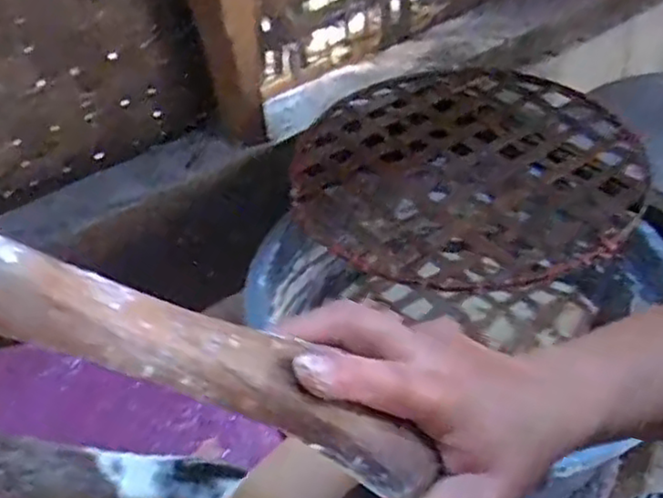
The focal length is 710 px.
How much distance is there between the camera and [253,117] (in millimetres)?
978

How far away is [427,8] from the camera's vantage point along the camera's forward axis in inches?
47.29

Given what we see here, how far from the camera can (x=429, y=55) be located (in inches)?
46.56

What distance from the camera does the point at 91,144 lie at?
0.92 m

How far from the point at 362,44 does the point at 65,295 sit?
1098mm

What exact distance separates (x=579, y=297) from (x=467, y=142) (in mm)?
218

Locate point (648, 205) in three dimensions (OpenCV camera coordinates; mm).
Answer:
(322, -43, 714)

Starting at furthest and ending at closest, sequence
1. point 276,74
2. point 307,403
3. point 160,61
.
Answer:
point 276,74, point 160,61, point 307,403

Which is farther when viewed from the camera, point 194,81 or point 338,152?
point 194,81

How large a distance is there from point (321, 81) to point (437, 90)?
0.23 m

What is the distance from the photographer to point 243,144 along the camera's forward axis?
39.11 inches

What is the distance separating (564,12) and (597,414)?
106.3cm

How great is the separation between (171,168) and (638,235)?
1.975ft

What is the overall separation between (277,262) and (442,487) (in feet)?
1.72

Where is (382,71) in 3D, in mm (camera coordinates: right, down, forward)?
(81, -276, 1142)

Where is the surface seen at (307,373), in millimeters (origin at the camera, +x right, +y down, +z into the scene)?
(-7, 39, 217)

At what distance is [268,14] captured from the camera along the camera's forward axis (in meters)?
1.02

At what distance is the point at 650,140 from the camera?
0.92 m

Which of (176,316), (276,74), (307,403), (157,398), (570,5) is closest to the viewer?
(176,316)

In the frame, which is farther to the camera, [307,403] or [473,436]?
[473,436]

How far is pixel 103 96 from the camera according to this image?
0.91 m

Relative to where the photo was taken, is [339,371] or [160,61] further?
[160,61]

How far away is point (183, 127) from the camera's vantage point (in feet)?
3.16
